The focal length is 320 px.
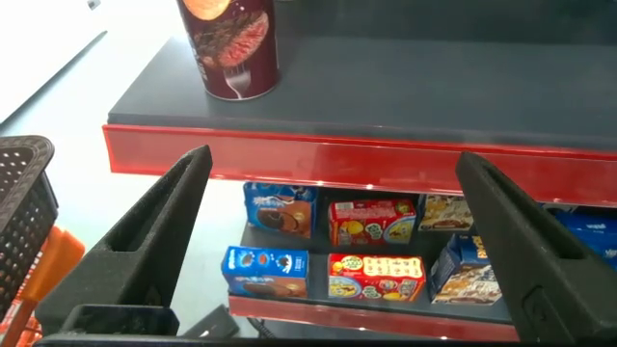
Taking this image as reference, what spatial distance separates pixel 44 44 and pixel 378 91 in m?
2.631

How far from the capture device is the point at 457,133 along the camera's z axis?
0.717 ft

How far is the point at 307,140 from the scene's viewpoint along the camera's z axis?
0.739 ft

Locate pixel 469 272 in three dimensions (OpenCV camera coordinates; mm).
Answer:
(229, 136, 447)

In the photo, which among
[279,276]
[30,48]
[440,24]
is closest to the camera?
[440,24]

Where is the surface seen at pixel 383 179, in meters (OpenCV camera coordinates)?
(0.054, 0.002, 0.233)

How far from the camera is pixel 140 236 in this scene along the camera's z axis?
85mm

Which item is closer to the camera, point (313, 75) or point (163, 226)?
point (163, 226)

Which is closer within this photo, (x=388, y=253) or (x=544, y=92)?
(x=544, y=92)

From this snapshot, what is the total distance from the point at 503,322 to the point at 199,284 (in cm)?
92.8

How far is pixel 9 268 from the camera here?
0.261m

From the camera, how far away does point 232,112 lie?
238 mm

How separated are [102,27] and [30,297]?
2.843 meters

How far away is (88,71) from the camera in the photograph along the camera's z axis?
6.631 ft

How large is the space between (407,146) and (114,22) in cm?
291.5

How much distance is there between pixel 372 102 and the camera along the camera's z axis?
0.241 metres

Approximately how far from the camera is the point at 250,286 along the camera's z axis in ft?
1.701

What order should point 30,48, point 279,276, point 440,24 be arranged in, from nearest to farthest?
point 440,24 → point 279,276 → point 30,48

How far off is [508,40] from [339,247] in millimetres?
423

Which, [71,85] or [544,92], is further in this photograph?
[71,85]

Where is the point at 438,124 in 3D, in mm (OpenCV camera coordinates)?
(91, -37, 223)

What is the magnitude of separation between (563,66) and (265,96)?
0.259 meters

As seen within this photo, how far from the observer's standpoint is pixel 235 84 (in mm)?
238
